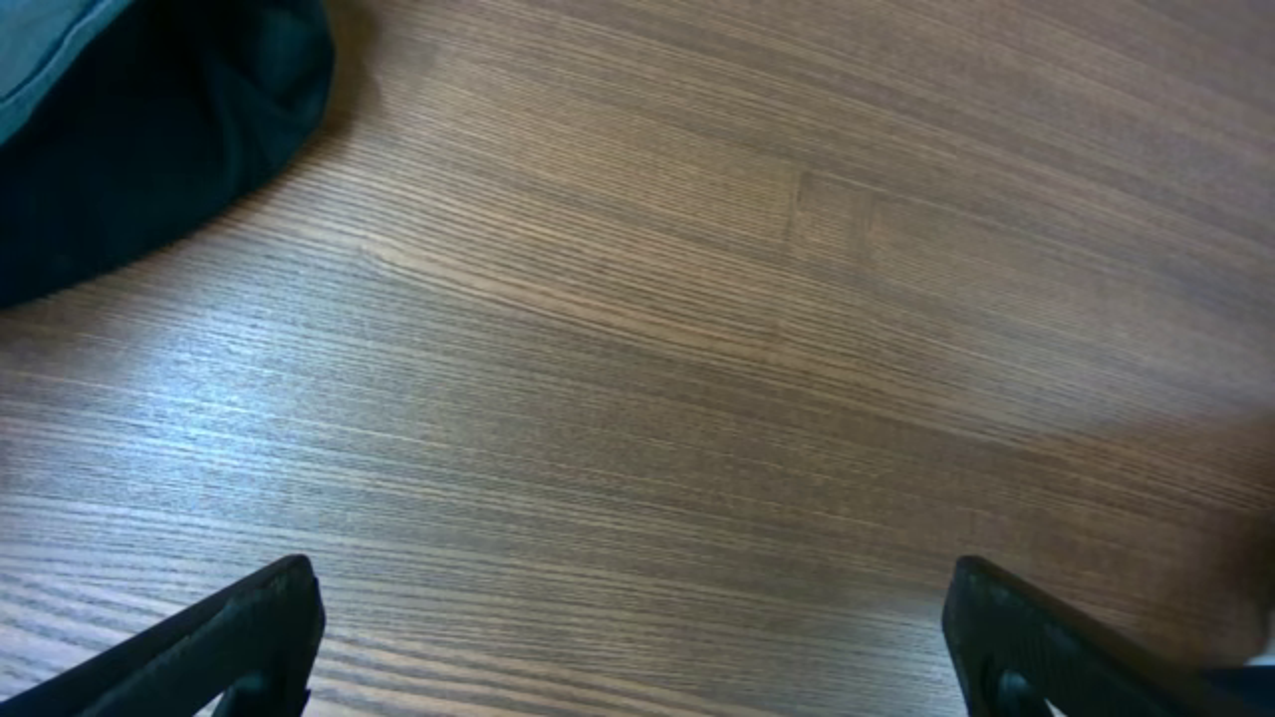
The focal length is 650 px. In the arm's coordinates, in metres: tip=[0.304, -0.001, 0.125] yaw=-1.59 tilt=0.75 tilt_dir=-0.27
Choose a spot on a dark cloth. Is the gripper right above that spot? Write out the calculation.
Dark cloth: pixel (174, 118)
Spot straight below the gripper: (544, 556)
Gap right in the picture ≈ -0.127 m
Gap up in the picture ≈ 0.134 m
Picture right, in the arm's axes = (cos(yaw), sin(yaw)) = (cos(-1.59), sin(-1.59)) = (-0.019, -1.000)
Picture up, in the arm's axes = (-sin(yaw), cos(yaw)) = (1.000, -0.019)
Move = gap right · picture right + gap up · picture up = -0.127 · (-0.019, -1.000) + 0.134 · (1.000, -0.019) = (0.136, 0.124) m
Goal = tip + move = (0.304, -0.001) + (0.136, 0.124) = (0.440, 0.123) m
Length of the move = √(0.136² + 0.124²) = 0.184 m
Lined up (within 0.02 m)? 0.184 ≥ 0.02, so no
